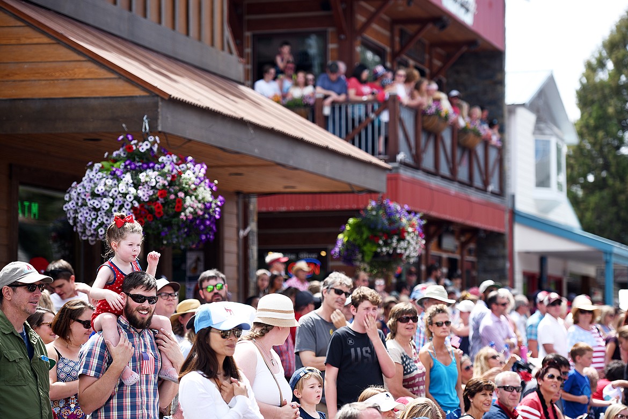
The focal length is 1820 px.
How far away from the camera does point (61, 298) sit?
15.0 meters

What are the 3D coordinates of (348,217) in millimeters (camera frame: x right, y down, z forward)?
(659, 161, 35219)

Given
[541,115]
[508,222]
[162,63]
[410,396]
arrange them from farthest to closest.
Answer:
[541,115] → [508,222] → [162,63] → [410,396]

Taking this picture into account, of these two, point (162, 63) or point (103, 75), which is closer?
point (103, 75)

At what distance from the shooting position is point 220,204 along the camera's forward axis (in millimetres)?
16641

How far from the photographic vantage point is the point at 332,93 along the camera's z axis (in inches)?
1246

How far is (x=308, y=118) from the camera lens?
105 feet

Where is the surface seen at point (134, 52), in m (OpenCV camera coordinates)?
(-1.81, -1.57, 18.31)

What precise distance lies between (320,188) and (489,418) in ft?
34.1

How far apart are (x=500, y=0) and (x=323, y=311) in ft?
105

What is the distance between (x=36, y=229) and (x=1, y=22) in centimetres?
457

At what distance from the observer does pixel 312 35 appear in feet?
120

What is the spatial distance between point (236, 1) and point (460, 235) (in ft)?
35.1

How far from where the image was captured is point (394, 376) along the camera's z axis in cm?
1337

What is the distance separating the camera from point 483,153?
4087 centimetres

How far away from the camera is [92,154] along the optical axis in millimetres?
18875

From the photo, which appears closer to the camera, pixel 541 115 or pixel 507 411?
pixel 507 411

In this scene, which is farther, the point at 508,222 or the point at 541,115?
the point at 541,115

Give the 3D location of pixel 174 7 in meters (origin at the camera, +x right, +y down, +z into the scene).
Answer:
(-1.68, -2.44, 22.00)

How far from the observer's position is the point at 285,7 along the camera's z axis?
120ft

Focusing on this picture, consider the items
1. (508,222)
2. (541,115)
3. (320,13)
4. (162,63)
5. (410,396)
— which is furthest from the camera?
(541,115)

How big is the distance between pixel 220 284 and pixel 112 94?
181cm

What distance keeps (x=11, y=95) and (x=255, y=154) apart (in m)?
3.05
